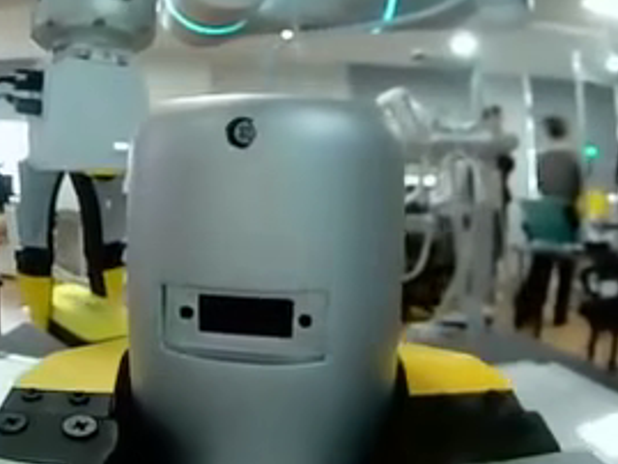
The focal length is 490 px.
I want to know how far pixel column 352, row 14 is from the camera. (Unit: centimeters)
45.9cm.
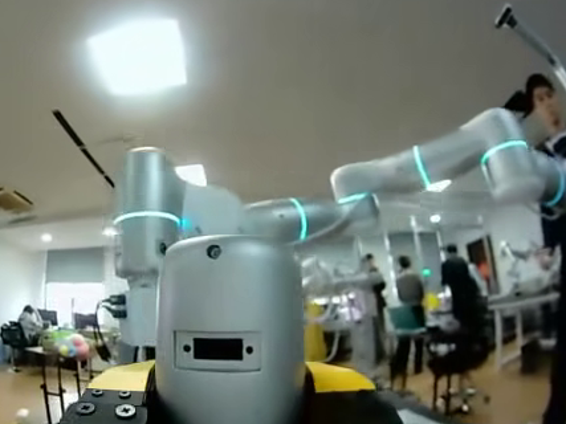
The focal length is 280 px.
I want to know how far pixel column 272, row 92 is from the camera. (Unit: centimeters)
218.6cm.
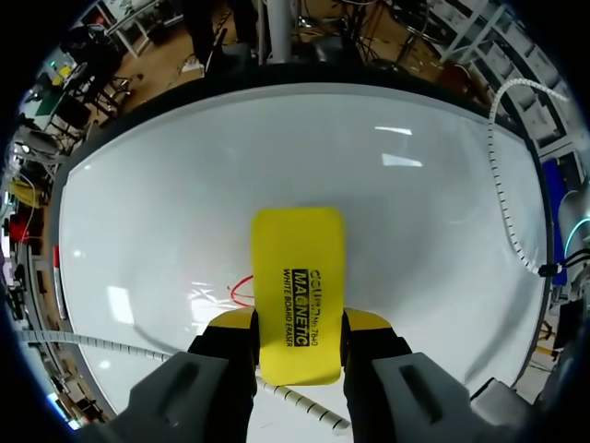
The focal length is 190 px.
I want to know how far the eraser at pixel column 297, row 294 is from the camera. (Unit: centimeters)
8.8cm.
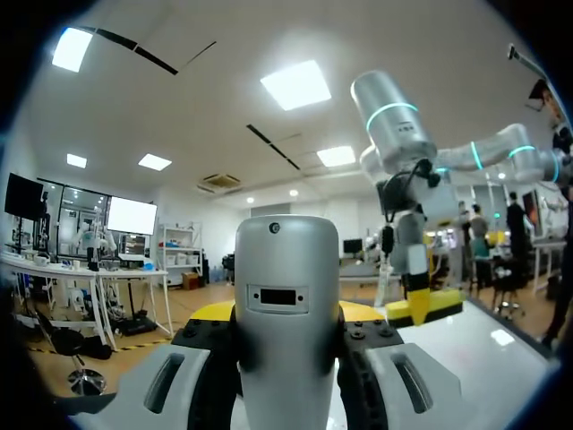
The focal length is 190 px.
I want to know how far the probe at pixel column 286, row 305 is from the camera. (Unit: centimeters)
7.4cm.
